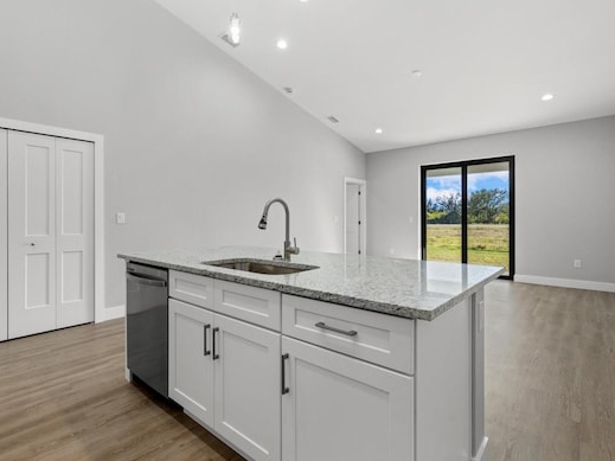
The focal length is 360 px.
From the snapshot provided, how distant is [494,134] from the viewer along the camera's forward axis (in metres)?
6.40

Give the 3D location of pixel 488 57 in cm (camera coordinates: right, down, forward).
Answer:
(204, -196, 414)

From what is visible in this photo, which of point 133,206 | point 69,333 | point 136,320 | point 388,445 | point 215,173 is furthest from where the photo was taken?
point 215,173

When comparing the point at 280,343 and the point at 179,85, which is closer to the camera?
the point at 280,343

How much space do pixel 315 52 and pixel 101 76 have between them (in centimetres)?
252

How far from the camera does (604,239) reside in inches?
217

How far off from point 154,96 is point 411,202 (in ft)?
17.1

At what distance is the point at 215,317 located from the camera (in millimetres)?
1672

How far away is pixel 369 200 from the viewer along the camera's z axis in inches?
316

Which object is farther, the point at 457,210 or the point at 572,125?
the point at 457,210

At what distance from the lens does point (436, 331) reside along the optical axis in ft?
3.79

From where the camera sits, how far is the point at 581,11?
10.9 ft

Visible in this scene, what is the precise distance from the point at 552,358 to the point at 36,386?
147 inches

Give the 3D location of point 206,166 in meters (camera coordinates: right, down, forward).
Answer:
(-1.35, -0.86, 4.76)

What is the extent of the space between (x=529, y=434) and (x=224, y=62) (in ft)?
16.8

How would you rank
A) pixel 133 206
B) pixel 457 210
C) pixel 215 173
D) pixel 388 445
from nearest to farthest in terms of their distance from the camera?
pixel 388 445, pixel 133 206, pixel 215 173, pixel 457 210

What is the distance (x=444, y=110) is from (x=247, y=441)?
539 centimetres

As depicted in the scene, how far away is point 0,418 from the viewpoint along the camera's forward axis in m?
1.93

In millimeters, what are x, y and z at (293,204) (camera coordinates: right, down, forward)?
(-254, -456, 6248)

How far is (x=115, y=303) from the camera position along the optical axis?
3897mm

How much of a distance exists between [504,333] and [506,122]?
148 inches

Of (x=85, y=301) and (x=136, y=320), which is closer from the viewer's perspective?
(x=136, y=320)

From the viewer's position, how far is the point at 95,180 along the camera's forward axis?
367cm
